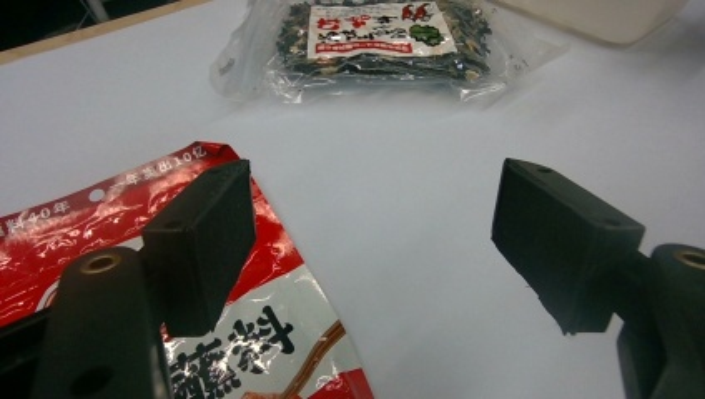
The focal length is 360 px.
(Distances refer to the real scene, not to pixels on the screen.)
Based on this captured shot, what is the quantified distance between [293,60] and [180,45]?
13.2 centimetres

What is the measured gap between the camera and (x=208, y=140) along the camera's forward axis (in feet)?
0.833

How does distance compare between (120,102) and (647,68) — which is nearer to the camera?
(120,102)

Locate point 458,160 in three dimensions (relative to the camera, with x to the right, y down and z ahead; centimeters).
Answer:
(7.1, -2.7, 24.2)

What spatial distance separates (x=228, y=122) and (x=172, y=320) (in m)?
0.213

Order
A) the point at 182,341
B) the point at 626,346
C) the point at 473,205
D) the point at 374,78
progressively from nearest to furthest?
1. the point at 626,346
2. the point at 182,341
3. the point at 473,205
4. the point at 374,78

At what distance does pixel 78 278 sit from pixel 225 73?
0.252m

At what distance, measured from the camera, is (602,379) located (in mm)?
156

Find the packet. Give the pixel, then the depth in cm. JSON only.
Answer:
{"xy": [275, 331], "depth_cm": 16.2}

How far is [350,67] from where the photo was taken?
10.89 inches

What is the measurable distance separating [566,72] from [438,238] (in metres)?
0.220

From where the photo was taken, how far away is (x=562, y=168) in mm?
237

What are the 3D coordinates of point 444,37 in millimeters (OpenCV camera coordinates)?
(77, -135, 298)

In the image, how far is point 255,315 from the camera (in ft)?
0.549

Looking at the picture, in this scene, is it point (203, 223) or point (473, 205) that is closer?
point (203, 223)

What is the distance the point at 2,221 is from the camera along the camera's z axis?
18.3 cm

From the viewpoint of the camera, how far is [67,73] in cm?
30.9

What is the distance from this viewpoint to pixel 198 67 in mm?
316
